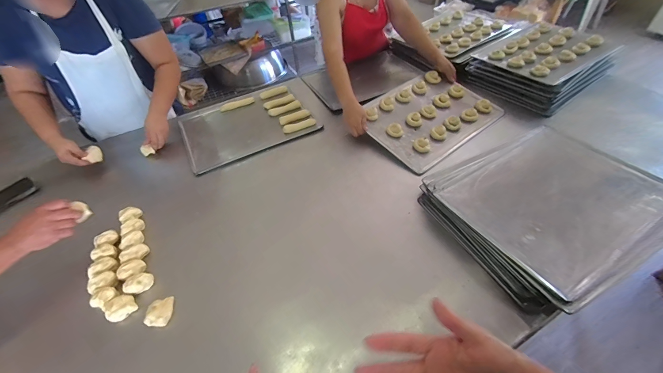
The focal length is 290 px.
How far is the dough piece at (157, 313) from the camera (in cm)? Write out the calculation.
Endpoints: (145, 312), (173, 312)
Physical span: about 5.8 cm
Span in the image = 173 - 145 = 28 px
Depth = focal length * physical span / span in the image = 290 * 5.8 / 28 = 60.1 cm
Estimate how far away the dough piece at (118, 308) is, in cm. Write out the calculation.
Endpoints: (104, 317), (135, 298)
Physical span: about 7.5 cm
Span in the image = sqrt((135 - 104)^2 + (317 - 298)^2) = 36 px
Depth = focal length * physical span / span in the image = 290 * 7.5 / 36 = 60.4 cm
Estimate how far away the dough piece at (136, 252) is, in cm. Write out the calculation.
Endpoints: (118, 258), (149, 248)
Physical span: about 7.8 cm
Span in the image = sqrt((149 - 118)^2 + (258 - 248)^2) = 33 px
Depth = focal length * physical span / span in the image = 290 * 7.8 / 33 = 68.5 cm
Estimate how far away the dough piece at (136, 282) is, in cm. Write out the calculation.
Endpoints: (122, 289), (154, 278)
Physical span: about 7.7 cm
Span in the image = sqrt((154 - 122)^2 + (289 - 278)^2) = 34 px
Depth = focal length * physical span / span in the image = 290 * 7.7 / 34 = 65.7 cm
